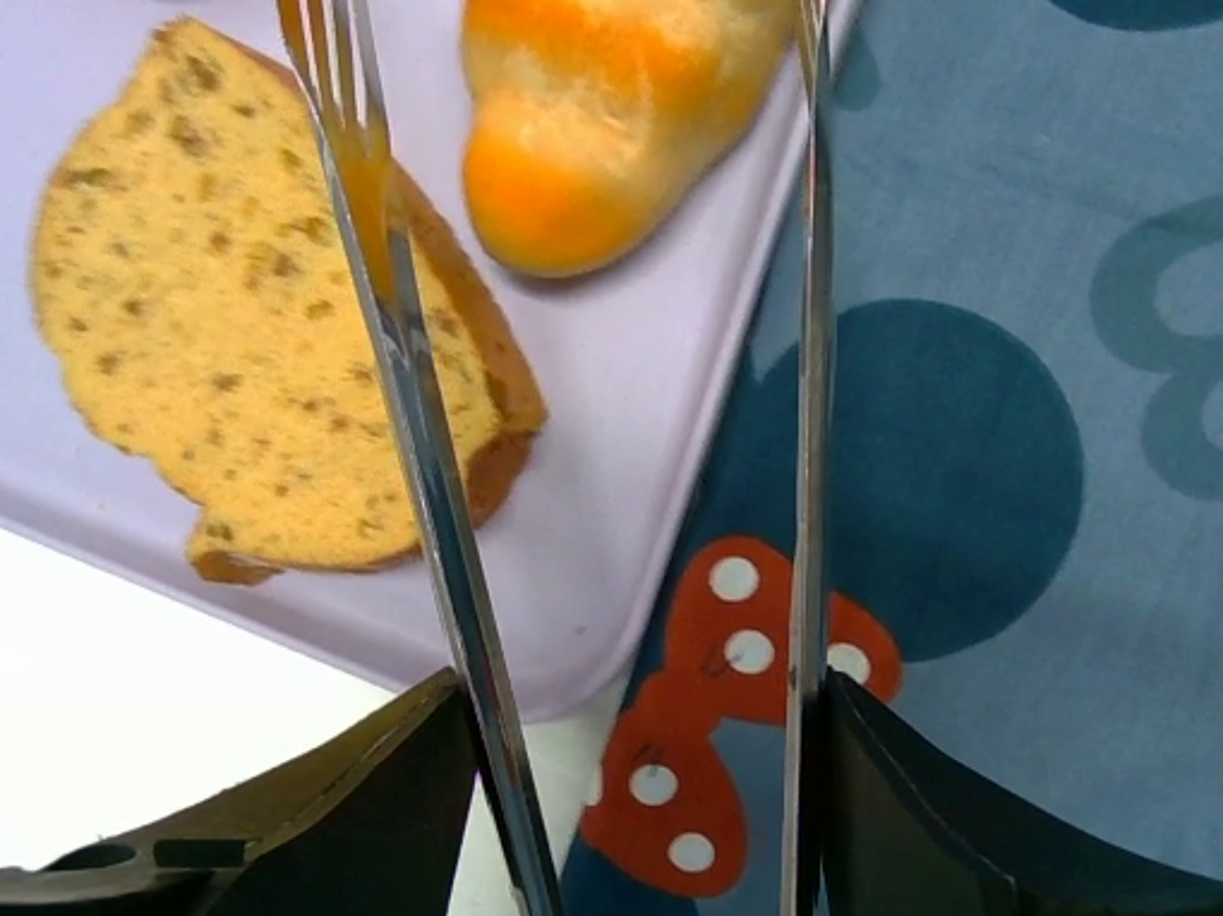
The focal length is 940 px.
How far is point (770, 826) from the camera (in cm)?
20.3
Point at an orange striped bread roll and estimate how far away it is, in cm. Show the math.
Pixel: (612, 101)
Edge pixels: (468, 139), (739, 139)
Apparent span = 739 - 468 = 271 px
Real span ≈ 5.0 cm
Distance = focal length × real span / apparent span = 940 × 5.0 / 271 = 17.3 cm
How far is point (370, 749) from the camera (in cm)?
10.8
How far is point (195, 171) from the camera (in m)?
0.184
